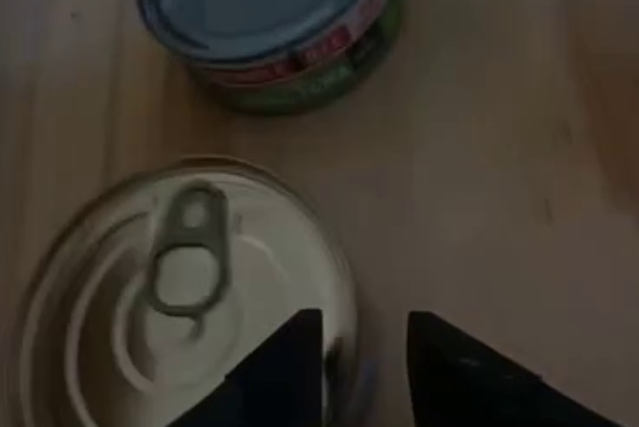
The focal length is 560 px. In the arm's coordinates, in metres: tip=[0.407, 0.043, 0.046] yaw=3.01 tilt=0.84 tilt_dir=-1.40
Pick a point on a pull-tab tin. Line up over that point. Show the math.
Pull-tab tin: pixel (182, 296)
Where the gripper would land: (415, 377)
Gap right in the picture ~ -0.046 m
Gap up in the picture ~ 0.014 m
Picture right, in the arm's axes = (cos(yaw), sin(yaw)) = (cos(3.01), sin(3.01)) = (-0.991, 0.131)
Picture up, in the arm's axes = (-sin(yaw), cos(yaw)) = (-0.131, -0.991)
Move = gap right * picture right + gap up * picture up = -0.046 * (-0.991, 0.131) + 0.014 * (-0.131, -0.991) = (0.044, -0.020) m
Target = tip + move = (0.407, 0.043) + (0.044, -0.020) = (0.451, 0.023) m
Distance to move = sqrt(0.044**2 + (-0.020)**2) = 0.048 m
Already lined up (within 0.02 m)? 0.048 >= 0.02, so no
